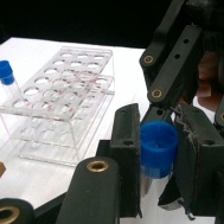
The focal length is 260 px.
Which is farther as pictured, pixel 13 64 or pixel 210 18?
pixel 13 64

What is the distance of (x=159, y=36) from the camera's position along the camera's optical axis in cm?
13.8

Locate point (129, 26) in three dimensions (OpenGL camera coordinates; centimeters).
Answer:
(6.9, 32.5, -98.5)

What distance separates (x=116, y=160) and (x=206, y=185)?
2.7 centimetres

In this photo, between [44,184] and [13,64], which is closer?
[44,184]

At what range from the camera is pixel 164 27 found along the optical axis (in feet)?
0.448

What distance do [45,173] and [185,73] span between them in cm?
21.5

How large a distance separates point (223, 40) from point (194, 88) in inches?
1.57

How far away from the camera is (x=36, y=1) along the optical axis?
1.160 m

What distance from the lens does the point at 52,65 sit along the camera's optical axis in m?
0.348

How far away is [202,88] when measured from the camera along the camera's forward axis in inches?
7.47

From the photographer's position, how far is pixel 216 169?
7.1 centimetres

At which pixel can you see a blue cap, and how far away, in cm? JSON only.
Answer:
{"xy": [157, 150], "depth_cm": 8.3}

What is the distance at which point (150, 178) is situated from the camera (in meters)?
0.091

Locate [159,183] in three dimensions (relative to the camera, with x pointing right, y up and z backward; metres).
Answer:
(0.018, -0.027, -0.094)

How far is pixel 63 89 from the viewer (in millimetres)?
300

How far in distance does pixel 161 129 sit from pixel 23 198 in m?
0.227

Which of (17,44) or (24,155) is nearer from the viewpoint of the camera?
(24,155)
